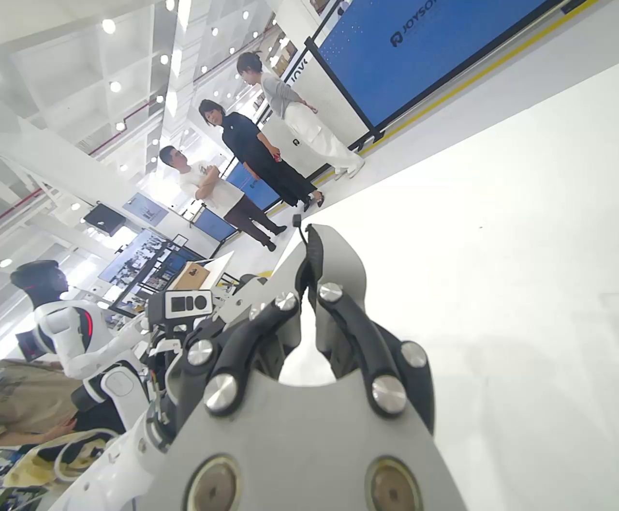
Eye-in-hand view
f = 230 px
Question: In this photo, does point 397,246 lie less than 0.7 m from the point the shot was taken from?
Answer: Yep

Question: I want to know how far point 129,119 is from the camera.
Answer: 4.20 m

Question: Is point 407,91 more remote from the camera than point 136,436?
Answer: Yep

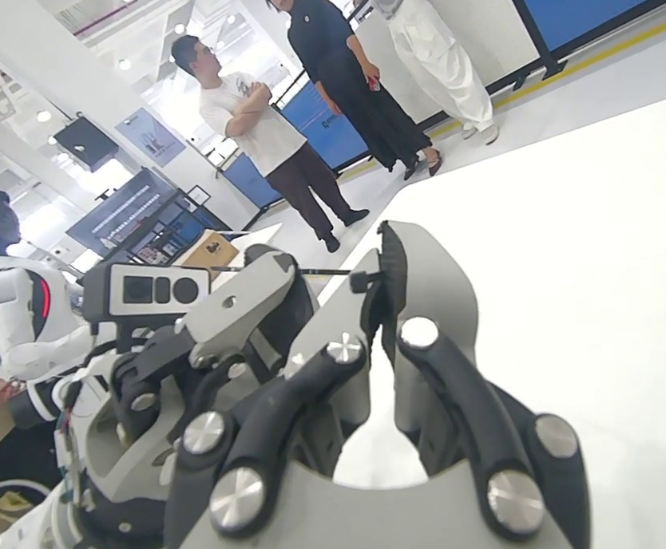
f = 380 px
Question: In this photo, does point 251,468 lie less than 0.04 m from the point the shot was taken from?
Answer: Nope

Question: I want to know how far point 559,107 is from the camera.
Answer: 1.70 m

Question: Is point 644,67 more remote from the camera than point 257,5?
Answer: Nope

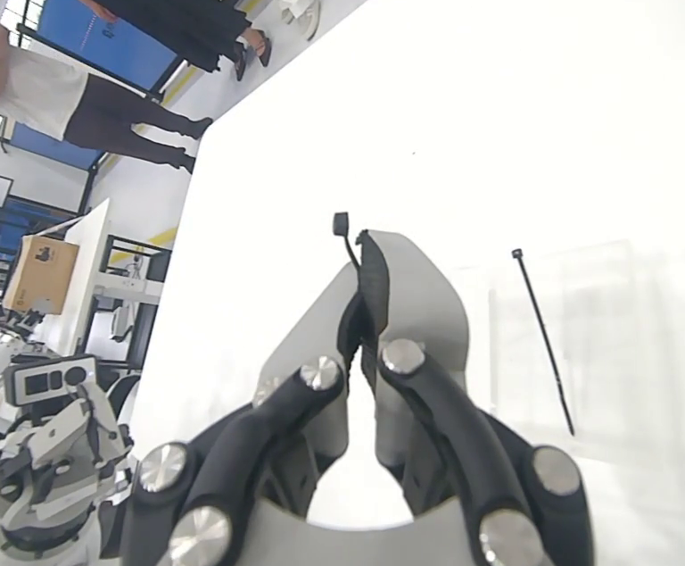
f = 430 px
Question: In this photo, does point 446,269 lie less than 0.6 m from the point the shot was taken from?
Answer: Yep

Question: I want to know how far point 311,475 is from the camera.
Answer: 0.09 m

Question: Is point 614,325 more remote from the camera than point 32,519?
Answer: Nope

